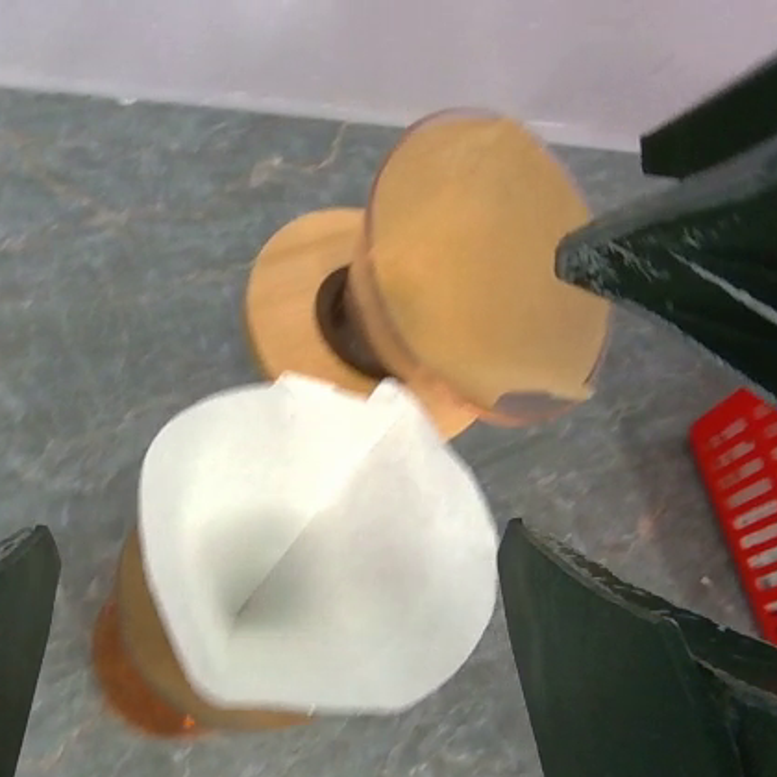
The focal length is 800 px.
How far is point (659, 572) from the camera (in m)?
0.54
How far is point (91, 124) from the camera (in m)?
0.52
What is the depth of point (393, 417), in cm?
24.5
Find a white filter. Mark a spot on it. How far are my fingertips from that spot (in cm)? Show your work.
Where the fingertips would meet: at (279, 546), depth ≈ 14.9 cm
White filter: at (337, 461), depth ≈ 23.8 cm
Forward = object depth − fingertip depth = 23.8 − 14.9 = 8.9 cm
Right of the fingertips ≈ 1.6 cm
Down from the fingertips ≈ -1.4 cm
Total distance = √(forward² + right² + down²) = √(8.9² + 1.6² + (-1.4)²) = 9.2 cm
